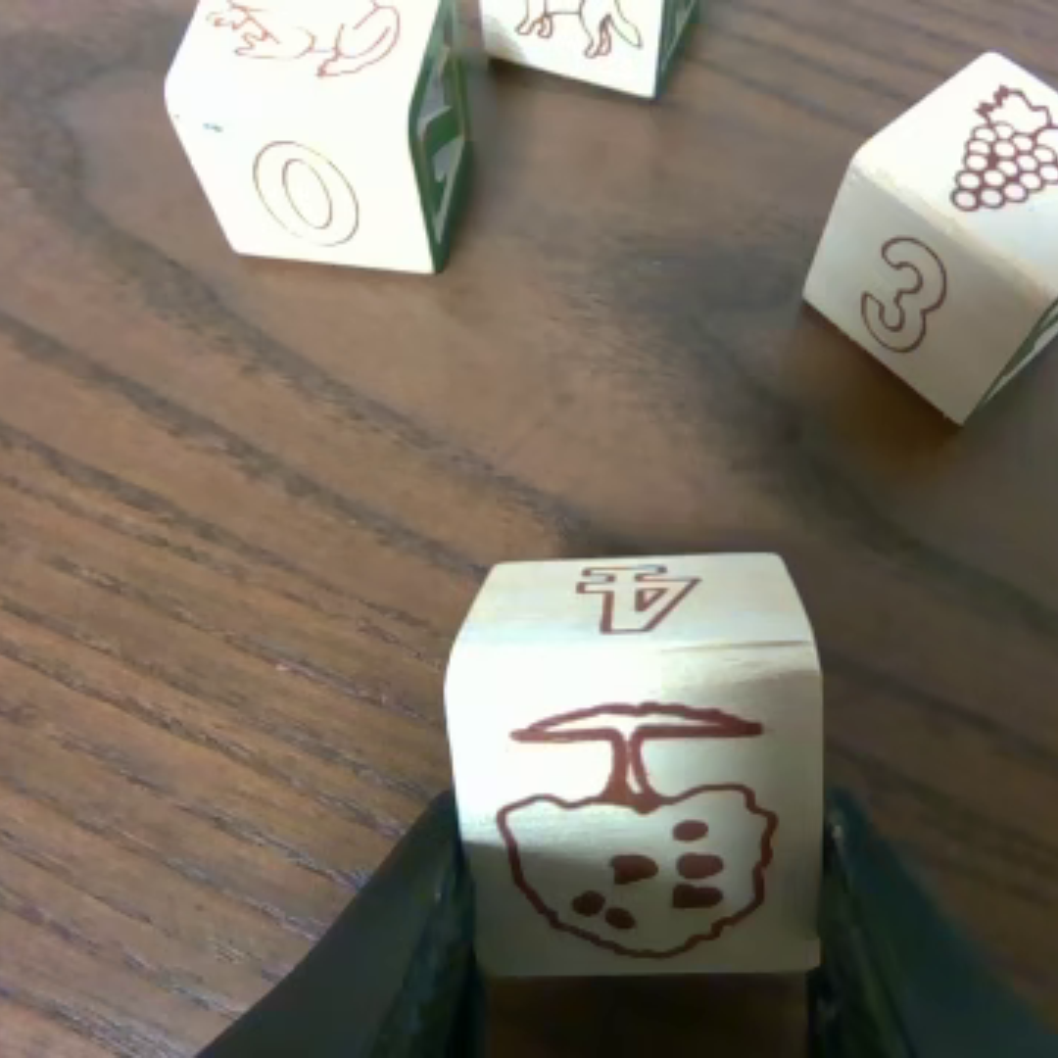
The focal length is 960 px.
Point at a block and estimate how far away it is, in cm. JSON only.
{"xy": [633, 665], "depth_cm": 7.8}
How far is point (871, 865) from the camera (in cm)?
7.6
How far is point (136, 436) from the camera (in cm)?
12.9
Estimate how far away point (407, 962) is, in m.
0.064
